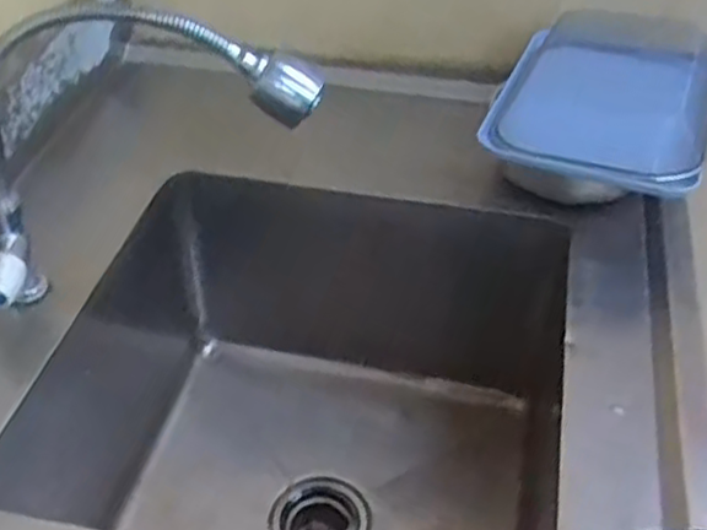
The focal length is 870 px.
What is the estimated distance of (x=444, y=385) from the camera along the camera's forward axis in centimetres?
111.3

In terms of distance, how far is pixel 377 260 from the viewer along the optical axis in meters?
1.067

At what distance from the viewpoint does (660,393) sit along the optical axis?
30.39 inches

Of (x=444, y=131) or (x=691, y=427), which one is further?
(x=691, y=427)

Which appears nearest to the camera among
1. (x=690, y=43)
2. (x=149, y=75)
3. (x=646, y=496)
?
(x=646, y=496)

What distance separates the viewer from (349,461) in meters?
1.044

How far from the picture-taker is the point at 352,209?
3.254 feet

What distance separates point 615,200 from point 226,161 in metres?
0.534

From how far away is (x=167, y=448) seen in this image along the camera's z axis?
1113mm

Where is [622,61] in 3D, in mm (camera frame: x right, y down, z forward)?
(335, -253, 1075)

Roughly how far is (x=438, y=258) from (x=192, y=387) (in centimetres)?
37.0

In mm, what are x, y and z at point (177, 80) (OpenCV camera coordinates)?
(-238, -249, 1161)

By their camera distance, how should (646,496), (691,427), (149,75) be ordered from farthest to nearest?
(691,427)
(149,75)
(646,496)

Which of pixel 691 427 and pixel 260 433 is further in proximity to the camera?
pixel 691 427

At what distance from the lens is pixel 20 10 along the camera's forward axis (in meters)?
1.376

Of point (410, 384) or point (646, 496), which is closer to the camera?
point (646, 496)

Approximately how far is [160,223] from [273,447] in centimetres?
31.3

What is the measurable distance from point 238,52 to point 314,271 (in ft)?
1.581

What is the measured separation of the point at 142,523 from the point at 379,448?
28.8 cm

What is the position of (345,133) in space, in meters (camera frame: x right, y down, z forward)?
(-0.010, -0.169, 1.106)

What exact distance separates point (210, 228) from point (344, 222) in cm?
17.2

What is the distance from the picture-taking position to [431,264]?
1.049 metres

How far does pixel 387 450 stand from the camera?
41.38 inches
